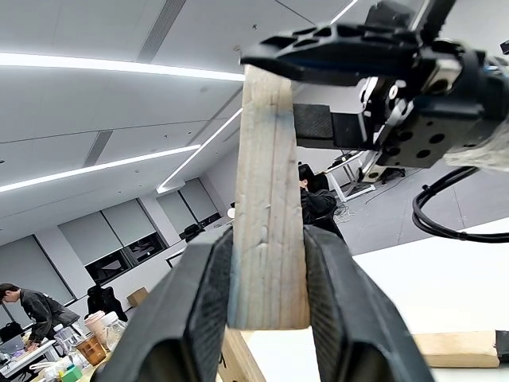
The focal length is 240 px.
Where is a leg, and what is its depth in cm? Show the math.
Location: (266, 158)
Opposite edges: (236, 197), (300, 197)
Size in pixels = 300 - 236 = 64 px
Physical size: about 2.6 cm
Depth = focal length * physical size / size in pixels = 240 * 2.6 / 64 = 9.8 cm
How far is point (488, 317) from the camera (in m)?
0.305
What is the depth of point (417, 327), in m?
0.349
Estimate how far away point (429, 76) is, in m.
0.137
